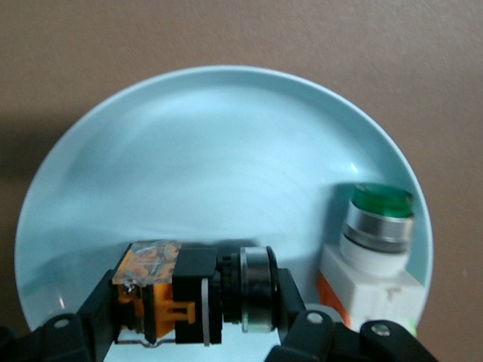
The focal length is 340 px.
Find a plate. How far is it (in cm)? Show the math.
Location: (211, 155)
Edges: (23, 207), (411, 170)
Size in pixels = √((411 − 23)² + (207 − 170)²) = 390 px
True size ≈ 16.3 cm
Depth = focal length × true size ÷ size in pixels = 340 × 16.3 ÷ 390 = 14.2 cm
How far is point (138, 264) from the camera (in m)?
0.141
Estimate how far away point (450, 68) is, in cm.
15.2
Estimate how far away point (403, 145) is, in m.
0.159
